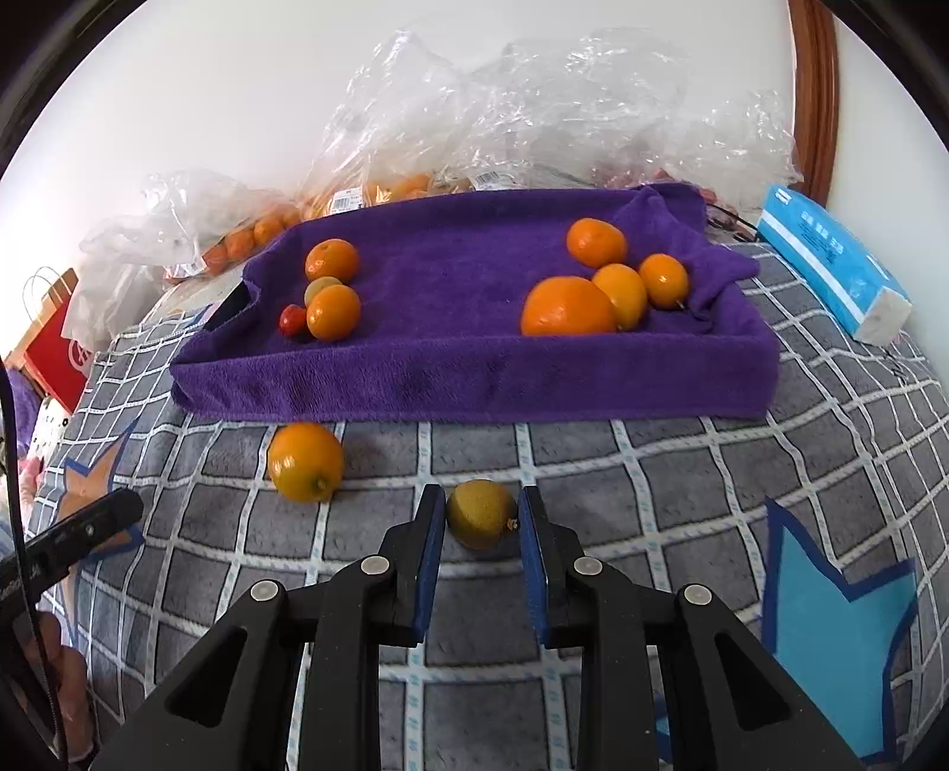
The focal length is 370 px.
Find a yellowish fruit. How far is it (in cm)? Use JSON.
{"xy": [482, 509], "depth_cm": 11.5}
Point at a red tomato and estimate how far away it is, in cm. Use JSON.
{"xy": [295, 316], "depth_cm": 19.5}
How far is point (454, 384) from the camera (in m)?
0.147
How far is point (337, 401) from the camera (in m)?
0.156
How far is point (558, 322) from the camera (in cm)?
14.6
